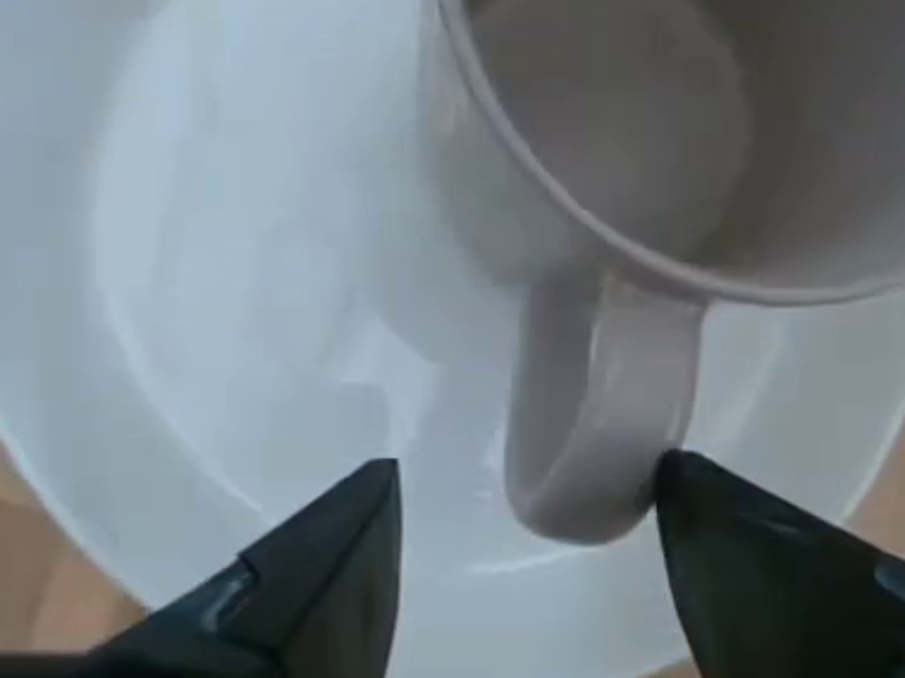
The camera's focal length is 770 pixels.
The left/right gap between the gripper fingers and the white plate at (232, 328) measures 6.5 centimeters left.
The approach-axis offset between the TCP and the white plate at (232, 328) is 8.3 centimeters.
